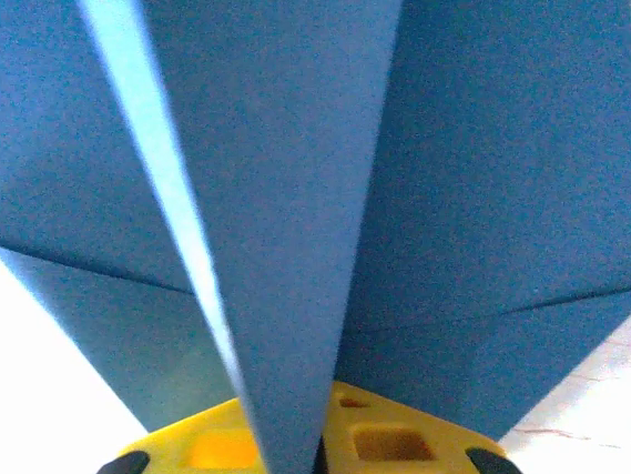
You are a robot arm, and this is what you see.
please estimate depth for the spot at (480, 225)
A) 8 centimeters
B) 5 centimeters
C) 12 centimeters
Answer: A) 8 centimeters
Say the depth of the spot at (121, 326).
A) 3 centimeters
B) 9 centimeters
C) 5 centimeters
Answer: B) 9 centimeters
Give the depth of the spot at (11, 161) relative to the camera.
A) 3 centimeters
B) 9 centimeters
C) 6 centimeters
D) 4 centimeters
Answer: B) 9 centimeters
The spot at (51, 254) or the spot at (399, 161): which one is nearer the camera?
A) the spot at (51, 254)
B) the spot at (399, 161)
Answer: B) the spot at (399, 161)
i need the depth for the spot at (556, 401)
A) 8 centimeters
B) 17 centimeters
C) 4 centimeters
D) 35 centimeters
Answer: A) 8 centimeters
Range to the spot at (10, 145)?
A) 6 centimeters
B) 9 centimeters
C) 4 centimeters
Answer: B) 9 centimeters
